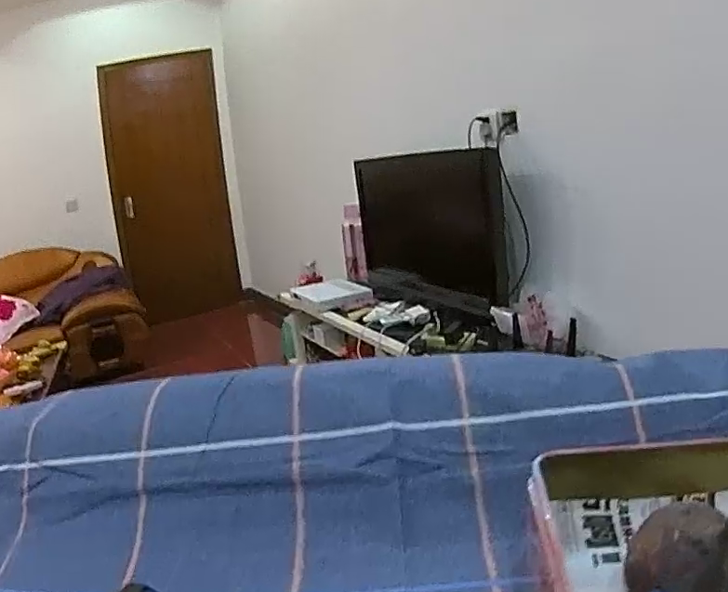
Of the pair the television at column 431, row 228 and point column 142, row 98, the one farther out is point column 142, row 98.
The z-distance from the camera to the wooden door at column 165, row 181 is 13.6 ft.
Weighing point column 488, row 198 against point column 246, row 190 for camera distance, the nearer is point column 488, row 198.
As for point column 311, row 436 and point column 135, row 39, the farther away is point column 135, row 39.
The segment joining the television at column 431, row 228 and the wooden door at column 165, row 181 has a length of 9.9 ft.
